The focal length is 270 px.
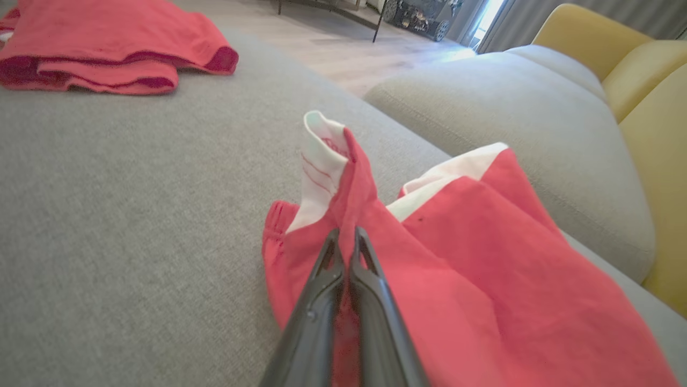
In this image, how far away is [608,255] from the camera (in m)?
0.37

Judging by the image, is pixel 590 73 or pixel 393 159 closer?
pixel 393 159

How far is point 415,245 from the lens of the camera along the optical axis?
0.11 m

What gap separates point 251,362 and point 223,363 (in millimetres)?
11

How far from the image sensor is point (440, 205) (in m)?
0.13

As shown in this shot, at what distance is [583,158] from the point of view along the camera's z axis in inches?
17.24

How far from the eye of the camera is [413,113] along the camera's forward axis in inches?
18.00

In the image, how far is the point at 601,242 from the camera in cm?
37.0

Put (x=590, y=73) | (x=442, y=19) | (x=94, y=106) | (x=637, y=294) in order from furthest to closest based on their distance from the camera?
(x=442, y=19)
(x=590, y=73)
(x=637, y=294)
(x=94, y=106)

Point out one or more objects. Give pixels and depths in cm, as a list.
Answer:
- red cloth [483, 258]: 12.2 cm

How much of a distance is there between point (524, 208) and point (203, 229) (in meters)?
0.17

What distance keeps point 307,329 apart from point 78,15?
1.070 ft

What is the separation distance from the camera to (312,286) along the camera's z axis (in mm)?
76

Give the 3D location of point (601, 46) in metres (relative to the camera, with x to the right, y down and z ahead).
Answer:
(1.846, -1.209, 1.778)

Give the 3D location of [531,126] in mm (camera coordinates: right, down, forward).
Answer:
(334, -158, 461)

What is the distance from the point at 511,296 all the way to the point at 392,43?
2.50 m

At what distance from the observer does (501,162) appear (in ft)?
0.54

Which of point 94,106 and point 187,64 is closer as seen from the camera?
point 94,106
